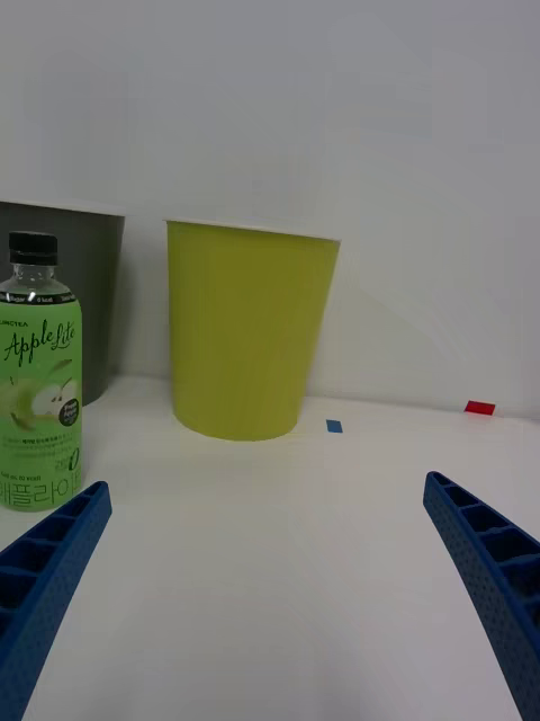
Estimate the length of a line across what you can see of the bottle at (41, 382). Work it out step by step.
Physical size ≈ 20.5 cm
Opposite edges: (41, 233), (41, 509)
Size in the image = 509 - 233 = 276 px
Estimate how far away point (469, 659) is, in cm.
26.0
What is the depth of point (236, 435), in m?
0.492
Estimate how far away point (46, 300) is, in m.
0.300
